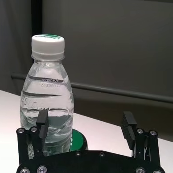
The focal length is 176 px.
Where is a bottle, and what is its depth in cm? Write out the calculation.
Position in the image: (47, 106)
Edge pixels: (20, 95), (72, 95)
Size in pixels = 72 - 20 = 52 px
True size: about 5.6 cm
Distance = focal length * true size / size in pixels = 176 * 5.6 / 52 = 19.0 cm
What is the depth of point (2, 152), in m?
0.32
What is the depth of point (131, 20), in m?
0.69
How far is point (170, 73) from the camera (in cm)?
74.0
